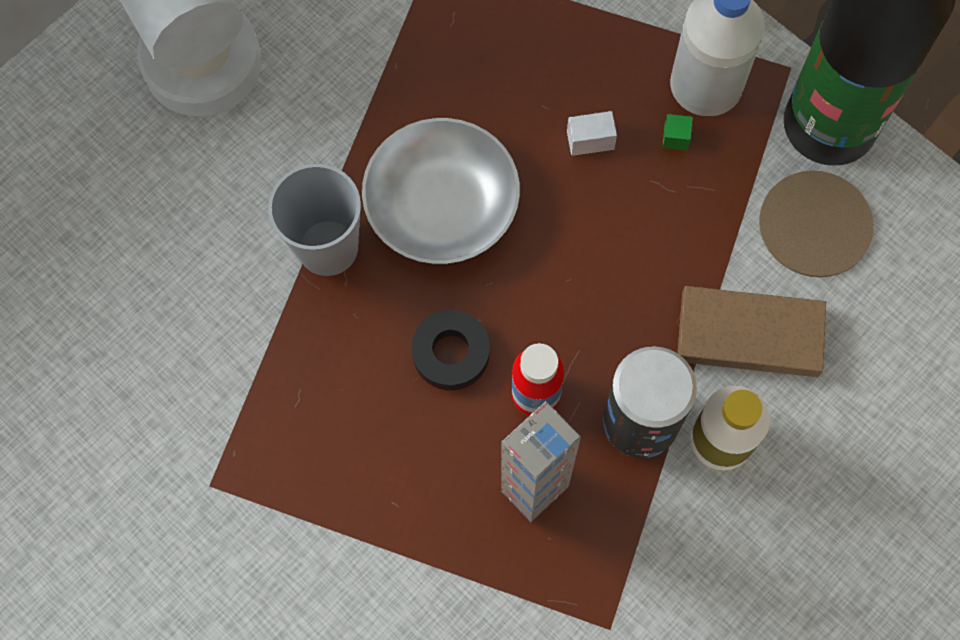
In camera coordinates, the can @ (649, 401) has a depth of 109 cm.
The segment joining the bowl @ (440, 190) and the surface at (675, 130) has a length of 22 cm.
The segment joining the bottle @ (730, 427) and the box @ (752, 331) has a length of 13 cm.
The distance separating the surface at (709, 100) and the can @ (649, 401) is roughly 33 cm.
From where the picture was taken, the box @ (752, 331) is about 122 cm away.
